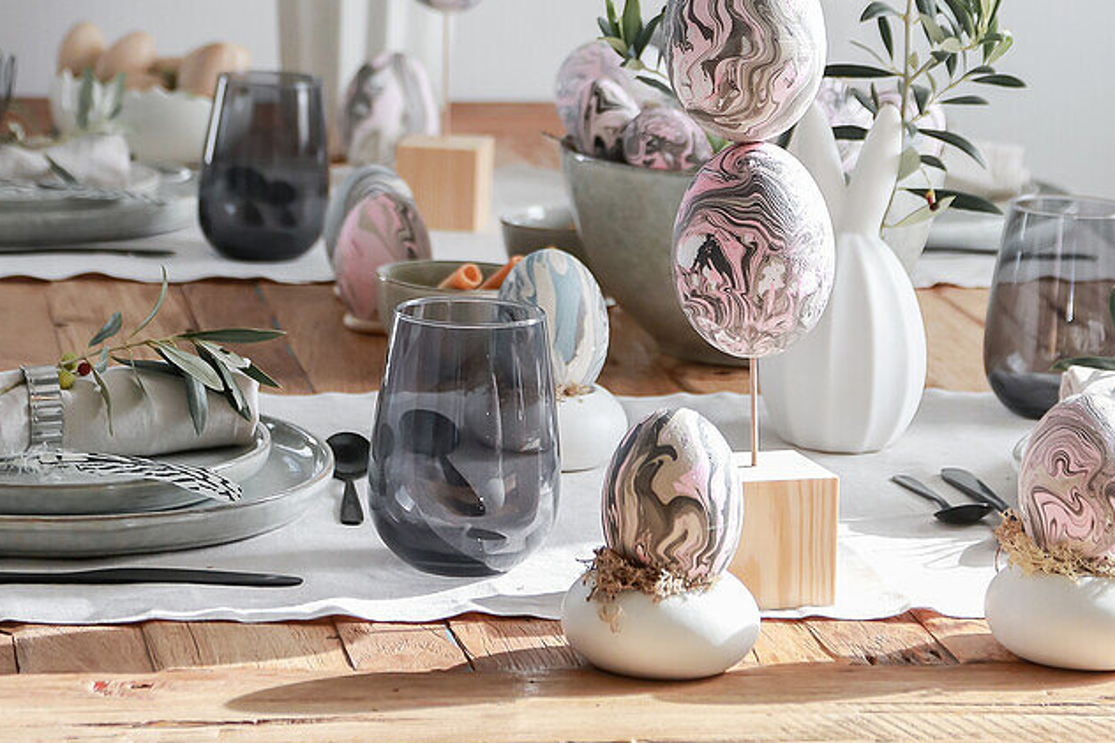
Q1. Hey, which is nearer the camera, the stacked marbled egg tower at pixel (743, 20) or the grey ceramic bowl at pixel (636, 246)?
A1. stacked marbled egg tower

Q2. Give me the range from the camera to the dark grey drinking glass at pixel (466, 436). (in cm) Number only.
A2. 127

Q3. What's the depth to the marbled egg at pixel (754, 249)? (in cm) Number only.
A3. 127

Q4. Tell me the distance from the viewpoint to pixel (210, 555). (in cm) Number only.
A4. 132

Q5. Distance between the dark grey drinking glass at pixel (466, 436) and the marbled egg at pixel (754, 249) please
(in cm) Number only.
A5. 13

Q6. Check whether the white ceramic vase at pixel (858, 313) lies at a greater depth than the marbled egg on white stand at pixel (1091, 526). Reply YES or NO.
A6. YES

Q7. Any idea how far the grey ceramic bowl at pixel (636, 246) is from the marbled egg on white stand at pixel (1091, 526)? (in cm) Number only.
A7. 46

